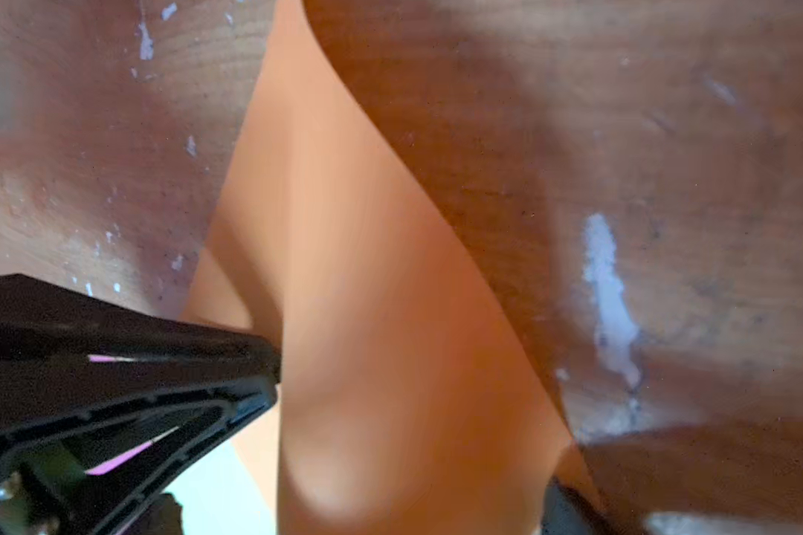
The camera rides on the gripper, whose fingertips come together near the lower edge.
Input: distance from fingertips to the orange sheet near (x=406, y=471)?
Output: 1.7 centimetres
